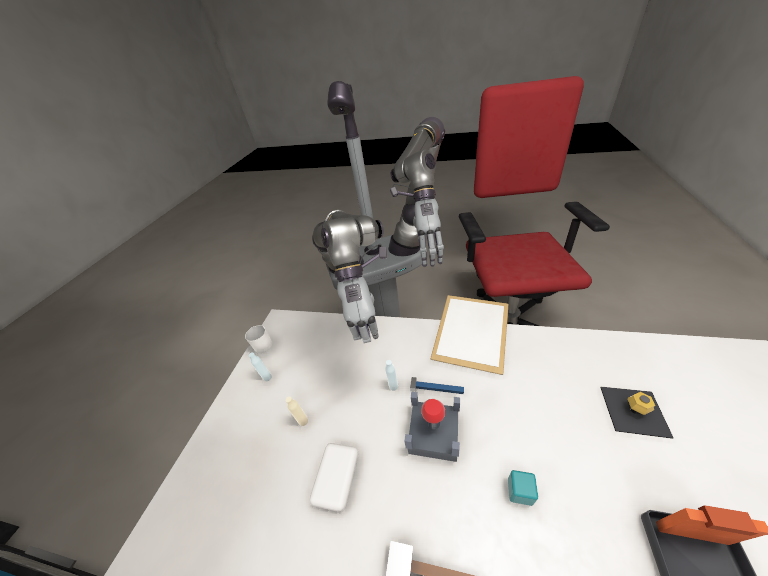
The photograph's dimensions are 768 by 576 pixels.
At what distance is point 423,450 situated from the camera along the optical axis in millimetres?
738

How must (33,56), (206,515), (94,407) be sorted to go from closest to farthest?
(206,515) → (94,407) → (33,56)

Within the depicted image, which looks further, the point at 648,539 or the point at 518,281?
the point at 518,281

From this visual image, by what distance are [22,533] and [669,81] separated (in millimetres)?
6330

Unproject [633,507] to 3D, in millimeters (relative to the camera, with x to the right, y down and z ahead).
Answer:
(528, 465, 642)

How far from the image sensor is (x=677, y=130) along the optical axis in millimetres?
3189

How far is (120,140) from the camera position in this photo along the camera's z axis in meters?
3.650

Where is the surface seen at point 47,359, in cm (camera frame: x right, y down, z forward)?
(-265.6, 56.4, 239.3)

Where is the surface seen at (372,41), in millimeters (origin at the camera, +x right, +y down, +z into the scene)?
(-175, -3741, 4601)

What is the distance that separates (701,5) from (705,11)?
119mm

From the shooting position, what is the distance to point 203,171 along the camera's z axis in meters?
4.851

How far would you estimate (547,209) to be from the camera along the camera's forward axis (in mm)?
3083

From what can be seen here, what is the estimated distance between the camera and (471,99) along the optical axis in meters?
4.857

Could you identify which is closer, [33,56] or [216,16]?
[33,56]

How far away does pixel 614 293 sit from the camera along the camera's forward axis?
2.162 metres

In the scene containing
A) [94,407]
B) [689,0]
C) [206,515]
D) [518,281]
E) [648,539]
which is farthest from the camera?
[689,0]

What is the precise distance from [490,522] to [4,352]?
386.1 cm

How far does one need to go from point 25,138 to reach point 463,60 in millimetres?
5264

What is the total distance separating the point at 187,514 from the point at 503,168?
6.139ft

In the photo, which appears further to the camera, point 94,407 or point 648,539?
point 94,407

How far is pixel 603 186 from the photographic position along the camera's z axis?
3.280 m

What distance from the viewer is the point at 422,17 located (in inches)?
169.55

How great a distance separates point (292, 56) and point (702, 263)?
5.912 m
